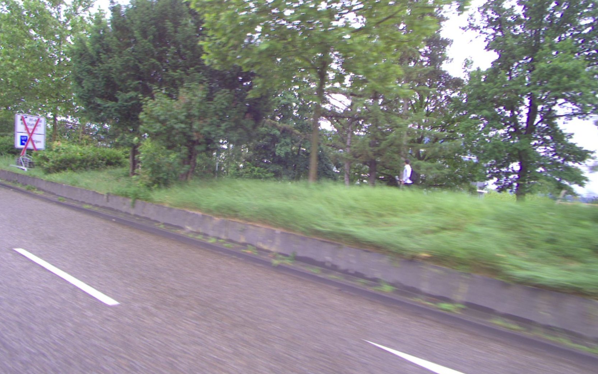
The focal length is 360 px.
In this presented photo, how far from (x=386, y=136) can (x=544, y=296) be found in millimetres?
18320

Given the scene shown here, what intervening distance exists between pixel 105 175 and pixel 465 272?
1498 centimetres

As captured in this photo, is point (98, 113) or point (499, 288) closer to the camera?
point (499, 288)

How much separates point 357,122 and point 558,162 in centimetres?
1797

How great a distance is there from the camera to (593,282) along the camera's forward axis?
467 centimetres

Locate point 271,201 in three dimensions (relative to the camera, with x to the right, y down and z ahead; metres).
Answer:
(-0.64, 0.32, 8.24)

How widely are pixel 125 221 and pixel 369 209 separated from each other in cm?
686

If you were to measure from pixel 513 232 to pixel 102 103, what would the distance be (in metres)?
12.4

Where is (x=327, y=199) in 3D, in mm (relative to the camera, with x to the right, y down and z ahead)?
(648, 280, 8277)

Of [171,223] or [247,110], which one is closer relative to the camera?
[171,223]

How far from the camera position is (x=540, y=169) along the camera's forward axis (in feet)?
89.6

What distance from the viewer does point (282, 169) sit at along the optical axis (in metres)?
30.3

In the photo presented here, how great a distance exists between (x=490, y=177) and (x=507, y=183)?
2818 millimetres

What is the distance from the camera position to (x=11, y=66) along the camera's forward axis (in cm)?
1802

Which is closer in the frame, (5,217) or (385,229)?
(385,229)

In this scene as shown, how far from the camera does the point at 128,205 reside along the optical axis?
1071 cm

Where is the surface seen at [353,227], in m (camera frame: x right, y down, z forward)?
(1.05, 0.76, 6.98)

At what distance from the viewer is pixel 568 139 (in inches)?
1126

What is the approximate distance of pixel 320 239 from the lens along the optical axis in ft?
22.9

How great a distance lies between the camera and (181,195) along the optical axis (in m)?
9.49

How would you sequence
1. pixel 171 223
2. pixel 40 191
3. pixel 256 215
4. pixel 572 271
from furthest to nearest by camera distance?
pixel 40 191 → pixel 171 223 → pixel 256 215 → pixel 572 271

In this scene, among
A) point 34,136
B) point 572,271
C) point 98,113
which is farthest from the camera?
point 34,136

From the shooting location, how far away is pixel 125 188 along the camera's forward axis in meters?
11.0
